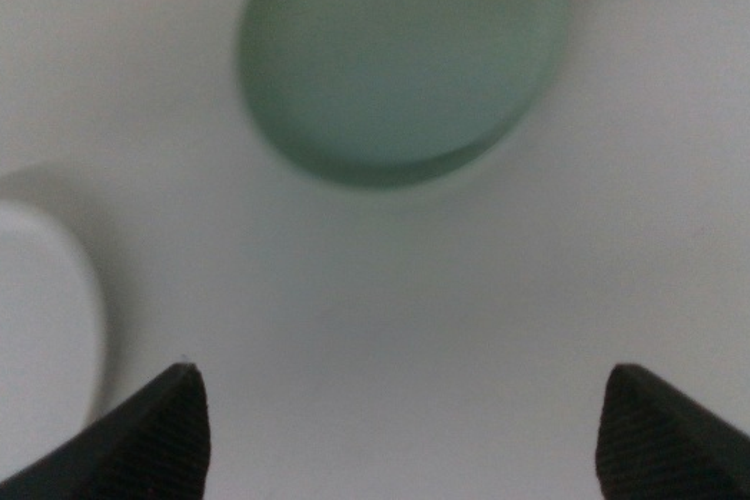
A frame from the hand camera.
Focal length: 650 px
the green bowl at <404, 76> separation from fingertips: 28.2 centimeters
